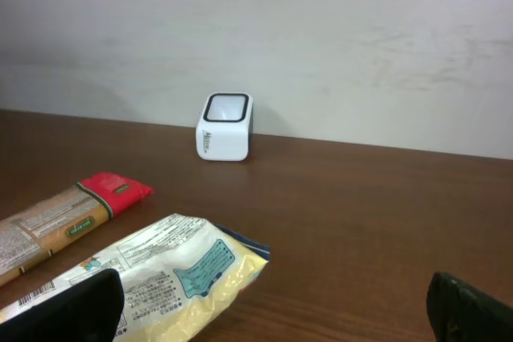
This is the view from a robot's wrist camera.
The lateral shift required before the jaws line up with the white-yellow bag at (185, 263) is 8.5 cm to the left.
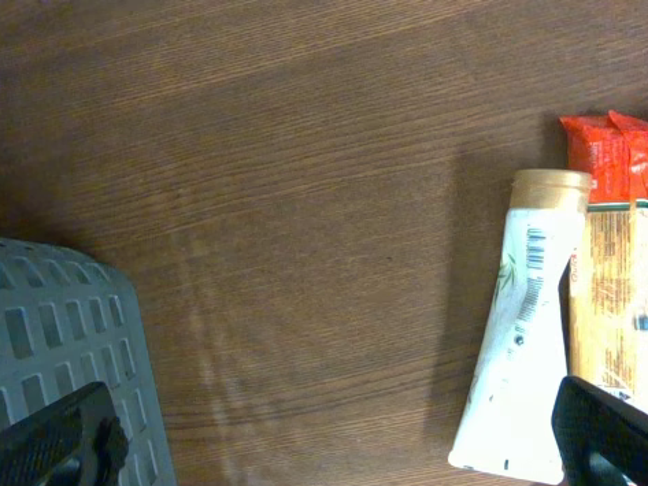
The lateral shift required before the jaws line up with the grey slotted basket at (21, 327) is 15.8 cm to the left.
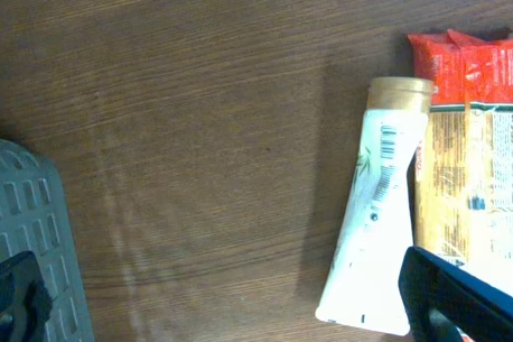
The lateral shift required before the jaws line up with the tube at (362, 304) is 11.9 cm to the right.
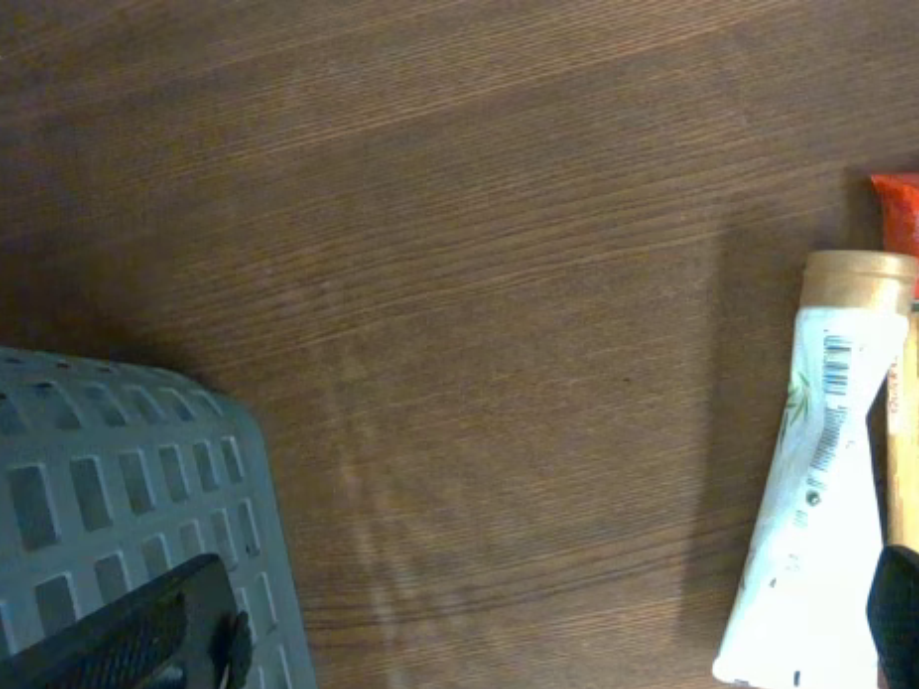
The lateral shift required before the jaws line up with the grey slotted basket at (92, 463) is 16.0 cm to the left.
